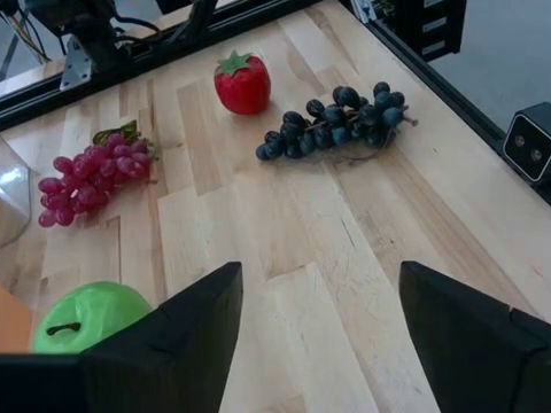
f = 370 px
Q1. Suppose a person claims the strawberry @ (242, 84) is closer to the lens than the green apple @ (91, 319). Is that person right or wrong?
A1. Wrong.

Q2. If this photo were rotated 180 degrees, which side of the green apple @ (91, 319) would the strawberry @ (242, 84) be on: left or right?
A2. Left.

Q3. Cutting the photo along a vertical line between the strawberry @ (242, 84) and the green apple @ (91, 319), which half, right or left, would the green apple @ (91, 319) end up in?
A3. Left.

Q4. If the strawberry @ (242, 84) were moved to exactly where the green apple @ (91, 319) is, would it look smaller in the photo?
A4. No.

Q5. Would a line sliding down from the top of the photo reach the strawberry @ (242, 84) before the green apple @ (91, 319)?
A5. Yes.

